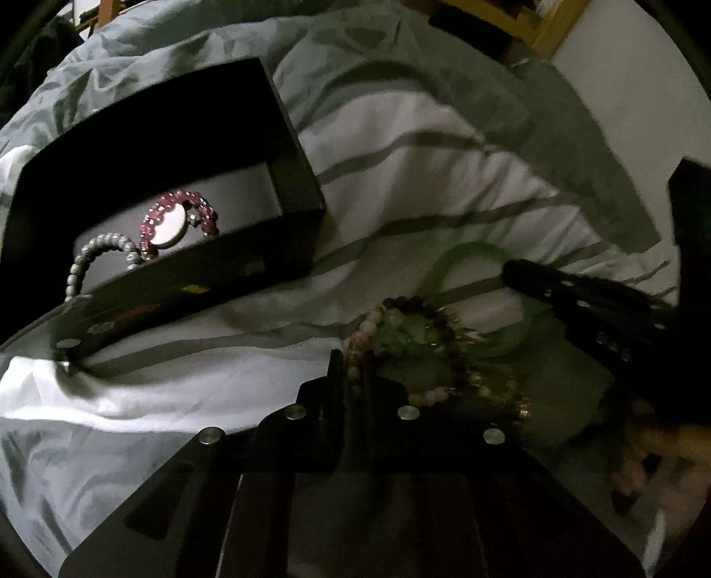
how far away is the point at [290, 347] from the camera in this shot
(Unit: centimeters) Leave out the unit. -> 12.4
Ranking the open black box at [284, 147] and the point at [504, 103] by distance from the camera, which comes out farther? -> point at [504, 103]
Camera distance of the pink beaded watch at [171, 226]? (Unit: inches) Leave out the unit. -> 5.1
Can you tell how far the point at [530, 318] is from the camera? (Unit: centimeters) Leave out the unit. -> 15.3
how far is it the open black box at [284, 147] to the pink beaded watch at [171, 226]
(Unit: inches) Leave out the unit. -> 3.3
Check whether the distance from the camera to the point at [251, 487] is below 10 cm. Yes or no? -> yes
